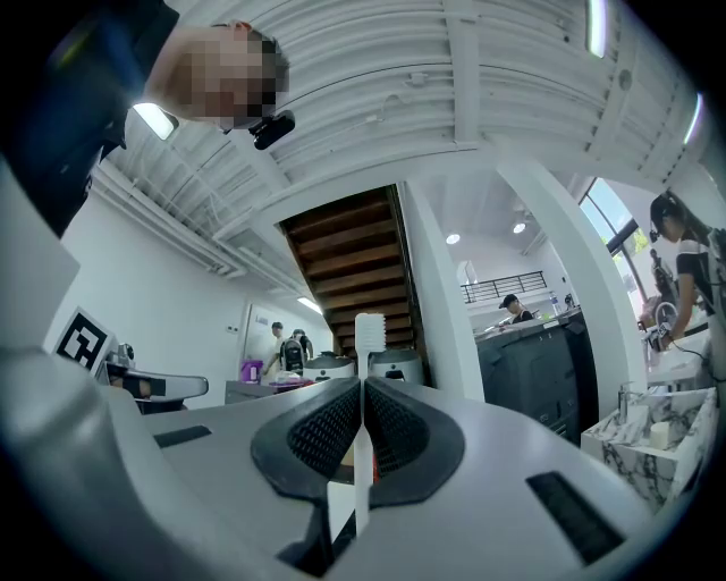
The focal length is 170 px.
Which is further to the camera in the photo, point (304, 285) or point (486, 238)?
point (486, 238)

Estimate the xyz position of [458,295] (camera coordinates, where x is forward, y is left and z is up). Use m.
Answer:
(0.813, -0.482, -0.020)

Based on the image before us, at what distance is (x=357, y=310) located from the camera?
7.891 ft

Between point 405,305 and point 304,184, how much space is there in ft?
5.883

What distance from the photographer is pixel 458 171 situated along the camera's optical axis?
3.872 feet

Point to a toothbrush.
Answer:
(369, 333)

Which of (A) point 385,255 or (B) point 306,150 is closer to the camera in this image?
(B) point 306,150

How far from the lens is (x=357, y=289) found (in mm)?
2202

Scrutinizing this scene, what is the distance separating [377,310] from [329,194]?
153.3 centimetres

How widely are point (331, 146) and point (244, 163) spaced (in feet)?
2.671

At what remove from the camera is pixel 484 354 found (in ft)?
2.651

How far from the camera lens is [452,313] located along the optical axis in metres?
0.788

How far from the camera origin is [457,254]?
612.6cm

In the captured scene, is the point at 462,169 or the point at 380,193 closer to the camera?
the point at 462,169

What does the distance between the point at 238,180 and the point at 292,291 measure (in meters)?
1.876

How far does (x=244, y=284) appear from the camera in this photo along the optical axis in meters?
2.500

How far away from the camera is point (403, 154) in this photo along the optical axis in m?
1.084

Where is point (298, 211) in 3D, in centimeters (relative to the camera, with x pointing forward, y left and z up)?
(149.4, 63.0, 76.8)
